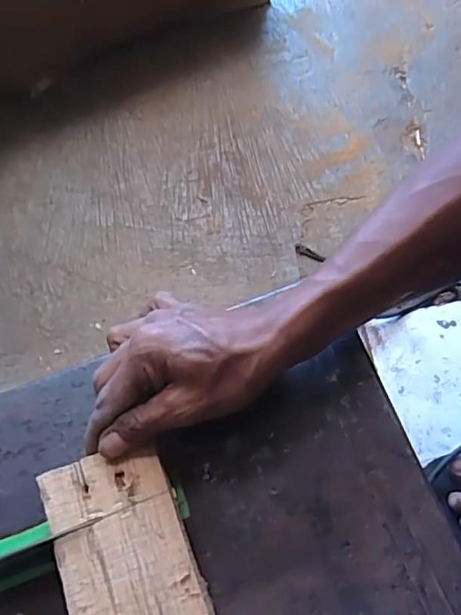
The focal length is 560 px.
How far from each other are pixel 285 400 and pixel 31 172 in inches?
22.47

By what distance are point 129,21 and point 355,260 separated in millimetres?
663

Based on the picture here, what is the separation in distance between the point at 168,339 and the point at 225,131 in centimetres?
53.4

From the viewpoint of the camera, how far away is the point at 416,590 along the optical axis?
33.9 centimetres

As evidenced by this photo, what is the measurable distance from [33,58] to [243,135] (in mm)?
312

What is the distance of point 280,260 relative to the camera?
71.8cm

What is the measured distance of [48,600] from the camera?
364 millimetres

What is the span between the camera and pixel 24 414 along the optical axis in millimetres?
409

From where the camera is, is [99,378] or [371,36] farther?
[371,36]

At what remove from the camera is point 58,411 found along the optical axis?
408 millimetres

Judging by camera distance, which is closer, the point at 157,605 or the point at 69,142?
the point at 157,605

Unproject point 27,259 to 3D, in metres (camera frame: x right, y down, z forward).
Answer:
(-0.262, -0.063, 0.751)

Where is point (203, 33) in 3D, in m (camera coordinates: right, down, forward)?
(-0.039, -0.425, 0.875)

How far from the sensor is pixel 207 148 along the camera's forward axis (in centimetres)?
79.0

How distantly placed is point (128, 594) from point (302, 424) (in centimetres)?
15.2

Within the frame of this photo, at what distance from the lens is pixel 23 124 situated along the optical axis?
0.846 meters

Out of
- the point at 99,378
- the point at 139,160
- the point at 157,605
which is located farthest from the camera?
the point at 139,160

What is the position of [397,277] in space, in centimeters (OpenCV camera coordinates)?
(10.7, -1.9, 35.1)

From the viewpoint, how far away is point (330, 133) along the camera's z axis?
30.44 inches

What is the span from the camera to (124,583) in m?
0.335

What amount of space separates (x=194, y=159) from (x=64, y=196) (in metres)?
0.184

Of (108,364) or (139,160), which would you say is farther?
(139,160)

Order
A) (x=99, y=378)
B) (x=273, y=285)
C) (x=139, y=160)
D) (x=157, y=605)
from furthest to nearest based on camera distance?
(x=139, y=160) → (x=273, y=285) → (x=99, y=378) → (x=157, y=605)
